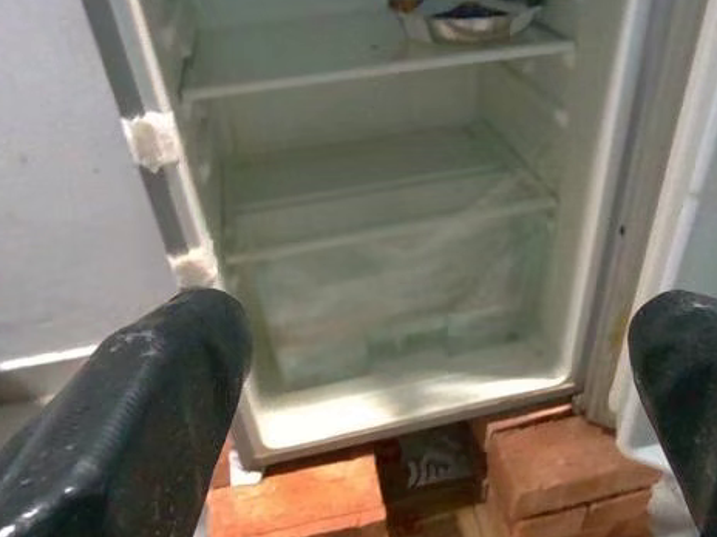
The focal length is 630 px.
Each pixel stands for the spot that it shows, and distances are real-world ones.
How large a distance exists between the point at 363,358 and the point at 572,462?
289 millimetres

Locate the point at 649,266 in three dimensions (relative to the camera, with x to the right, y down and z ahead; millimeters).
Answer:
(269, -2, 559)

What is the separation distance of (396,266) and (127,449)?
0.67 meters

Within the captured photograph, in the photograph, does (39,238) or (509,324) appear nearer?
(509,324)

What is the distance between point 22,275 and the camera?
1018mm

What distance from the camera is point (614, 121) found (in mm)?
567

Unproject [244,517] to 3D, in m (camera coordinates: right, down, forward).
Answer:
(-0.132, 0.292, 0.732)

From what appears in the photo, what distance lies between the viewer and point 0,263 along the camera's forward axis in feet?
3.28

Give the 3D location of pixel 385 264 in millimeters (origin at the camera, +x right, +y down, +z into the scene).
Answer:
(33, -4, 724)

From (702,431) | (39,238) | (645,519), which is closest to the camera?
(702,431)

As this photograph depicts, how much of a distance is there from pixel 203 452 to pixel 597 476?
0.75m

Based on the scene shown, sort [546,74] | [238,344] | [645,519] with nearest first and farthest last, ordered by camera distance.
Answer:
1. [238,344]
2. [546,74]
3. [645,519]

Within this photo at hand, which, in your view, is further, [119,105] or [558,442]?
[558,442]

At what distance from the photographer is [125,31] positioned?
45.5 centimetres

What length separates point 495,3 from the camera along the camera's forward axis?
0.61 m

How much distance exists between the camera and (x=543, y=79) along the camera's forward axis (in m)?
0.68

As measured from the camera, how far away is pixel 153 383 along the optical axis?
6.9cm

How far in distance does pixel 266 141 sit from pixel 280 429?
1.253 feet

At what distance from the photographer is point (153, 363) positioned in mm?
72

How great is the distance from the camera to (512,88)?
2.507 feet

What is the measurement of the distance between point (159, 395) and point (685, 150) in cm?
49.7

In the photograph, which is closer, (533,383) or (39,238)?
(533,383)

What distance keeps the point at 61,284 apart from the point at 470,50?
770 millimetres
